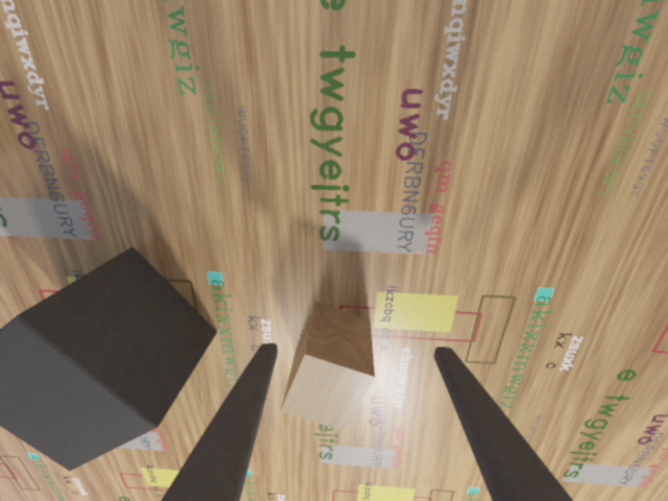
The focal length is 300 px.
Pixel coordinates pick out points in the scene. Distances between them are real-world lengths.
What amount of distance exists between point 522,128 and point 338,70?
0.268 feet

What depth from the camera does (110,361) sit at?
0.408 feet

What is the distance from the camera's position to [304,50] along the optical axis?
0.122 metres

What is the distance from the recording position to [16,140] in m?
0.144

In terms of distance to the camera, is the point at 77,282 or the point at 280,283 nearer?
the point at 77,282

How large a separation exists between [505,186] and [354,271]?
0.083m

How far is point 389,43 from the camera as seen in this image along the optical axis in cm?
11.9

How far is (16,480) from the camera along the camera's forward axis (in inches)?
10.50

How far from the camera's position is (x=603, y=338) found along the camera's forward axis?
0.170 meters

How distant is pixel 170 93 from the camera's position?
13.2cm

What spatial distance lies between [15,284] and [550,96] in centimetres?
29.4

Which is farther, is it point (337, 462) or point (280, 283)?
point (337, 462)

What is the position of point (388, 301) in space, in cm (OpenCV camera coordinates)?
(3.0, 2.8, 16.8)

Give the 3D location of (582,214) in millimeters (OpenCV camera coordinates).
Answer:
(117, -17, 142)

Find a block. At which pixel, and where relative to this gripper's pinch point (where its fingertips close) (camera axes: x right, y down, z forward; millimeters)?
[330, 367], offset (-11, 9, 5)

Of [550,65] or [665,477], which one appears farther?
[665,477]

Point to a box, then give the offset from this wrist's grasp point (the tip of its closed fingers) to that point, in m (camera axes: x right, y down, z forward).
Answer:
(98, 360), offset (-0.104, 0.000, -0.010)

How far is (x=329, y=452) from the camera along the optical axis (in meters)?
0.225

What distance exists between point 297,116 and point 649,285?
7.67 inches
